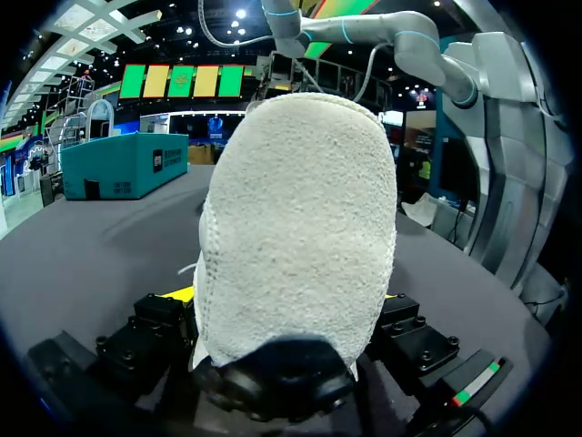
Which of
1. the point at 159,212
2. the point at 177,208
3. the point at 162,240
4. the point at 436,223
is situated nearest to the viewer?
the point at 162,240

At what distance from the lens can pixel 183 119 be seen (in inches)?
169.91

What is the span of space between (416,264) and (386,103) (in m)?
3.151

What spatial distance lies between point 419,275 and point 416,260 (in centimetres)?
3.8

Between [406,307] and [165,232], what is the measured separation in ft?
0.857

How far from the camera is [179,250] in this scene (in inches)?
7.35

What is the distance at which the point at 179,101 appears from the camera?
4225mm

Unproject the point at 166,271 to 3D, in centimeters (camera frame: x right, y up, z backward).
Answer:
(-11.0, -5.0, -15.1)

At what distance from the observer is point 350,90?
2.067 metres

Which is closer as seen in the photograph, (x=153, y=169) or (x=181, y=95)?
(x=153, y=169)

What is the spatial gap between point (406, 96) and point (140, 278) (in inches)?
175.72

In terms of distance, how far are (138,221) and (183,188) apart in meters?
0.216

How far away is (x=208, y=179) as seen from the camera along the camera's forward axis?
1.799 ft

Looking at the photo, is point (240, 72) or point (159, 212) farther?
point (240, 72)

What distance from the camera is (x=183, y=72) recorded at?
385.0 cm

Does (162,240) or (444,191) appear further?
(444,191)

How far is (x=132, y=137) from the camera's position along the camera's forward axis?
26.8 cm

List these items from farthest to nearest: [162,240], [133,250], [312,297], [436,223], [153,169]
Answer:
[436,223] → [153,169] → [162,240] → [133,250] → [312,297]

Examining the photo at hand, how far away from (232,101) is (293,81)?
3640 millimetres

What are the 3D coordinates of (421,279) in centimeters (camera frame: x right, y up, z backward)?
(15.7, -7.1, -17.1)

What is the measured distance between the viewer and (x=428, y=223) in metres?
1.629

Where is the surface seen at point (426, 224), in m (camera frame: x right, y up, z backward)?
(1.510, -0.069, -1.635)

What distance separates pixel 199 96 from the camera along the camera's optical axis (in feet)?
14.356
